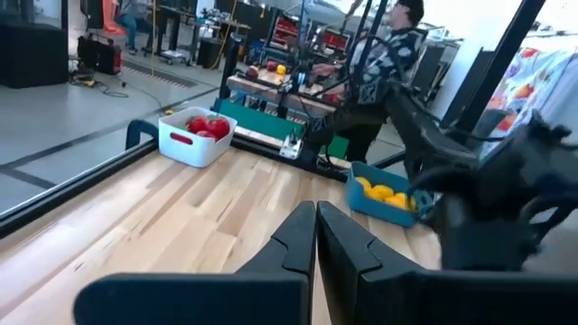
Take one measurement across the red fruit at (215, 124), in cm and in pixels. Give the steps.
True size ≈ 6.5 cm
Opposite edges: (207, 118), (228, 133)
Size in pixels = √((228 - 207)² + (133 - 118)²) = 26 px
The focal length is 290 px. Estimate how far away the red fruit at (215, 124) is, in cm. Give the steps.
Depth = focal length · true size / size in pixels = 290 · 6.5 / 26 = 72.5 cm
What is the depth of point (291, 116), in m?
1.901
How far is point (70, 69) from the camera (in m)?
3.639
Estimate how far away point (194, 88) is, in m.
4.776
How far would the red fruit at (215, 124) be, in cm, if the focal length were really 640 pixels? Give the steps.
Depth = focal length · true size / size in pixels = 640 · 6.5 / 26 = 160.0 cm
